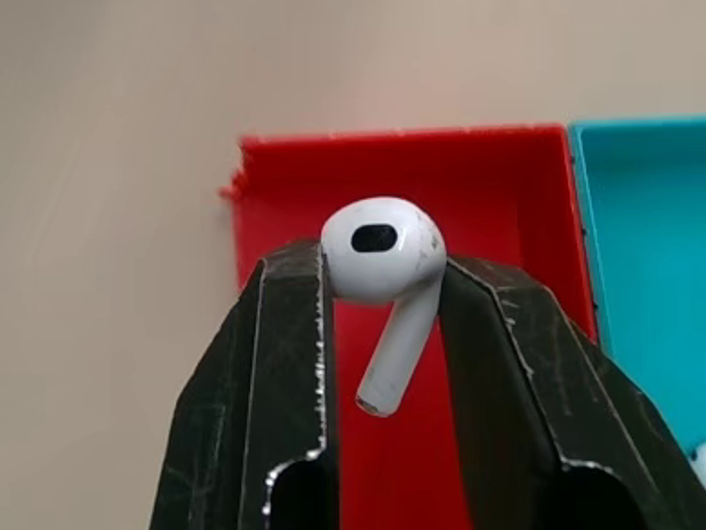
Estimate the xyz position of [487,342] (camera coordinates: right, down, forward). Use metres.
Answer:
(0.014, 0.008, 0.077)

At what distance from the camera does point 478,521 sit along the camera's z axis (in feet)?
0.261

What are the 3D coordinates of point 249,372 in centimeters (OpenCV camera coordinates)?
(-0.9, 1.0, 6.6)

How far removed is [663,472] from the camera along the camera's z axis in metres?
0.062

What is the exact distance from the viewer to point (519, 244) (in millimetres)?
171

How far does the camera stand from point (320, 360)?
0.067 metres

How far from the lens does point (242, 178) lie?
16.3 centimetres

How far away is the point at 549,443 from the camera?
2.48 inches

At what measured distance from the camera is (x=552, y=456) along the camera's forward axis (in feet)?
0.204

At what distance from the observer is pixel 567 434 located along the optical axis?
0.207 ft

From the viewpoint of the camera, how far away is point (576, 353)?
0.234 feet

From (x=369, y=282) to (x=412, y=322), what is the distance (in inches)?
0.61

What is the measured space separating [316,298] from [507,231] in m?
0.105

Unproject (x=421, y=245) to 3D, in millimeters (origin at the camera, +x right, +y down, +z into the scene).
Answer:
(9, -3, 95)
